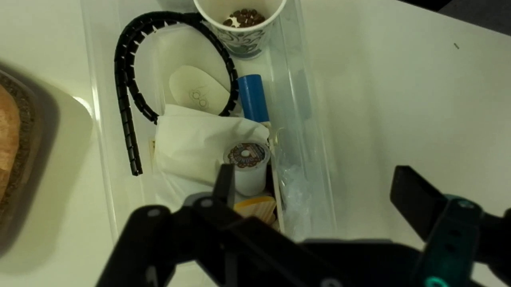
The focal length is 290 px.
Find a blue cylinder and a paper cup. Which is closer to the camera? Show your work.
Blue cylinder: at (253, 97), depth ≈ 35.2 cm
Paper cup: at (243, 40), depth ≈ 29.0 cm
Compare the depths: 29.0 < 35.2
Closer to the camera: paper cup
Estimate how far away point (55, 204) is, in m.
0.381
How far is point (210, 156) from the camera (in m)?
0.314
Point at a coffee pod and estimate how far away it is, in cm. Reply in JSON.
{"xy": [250, 177], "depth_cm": 30.0}
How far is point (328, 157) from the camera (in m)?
0.377
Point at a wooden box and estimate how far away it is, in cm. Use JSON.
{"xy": [279, 195], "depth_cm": 31.1}
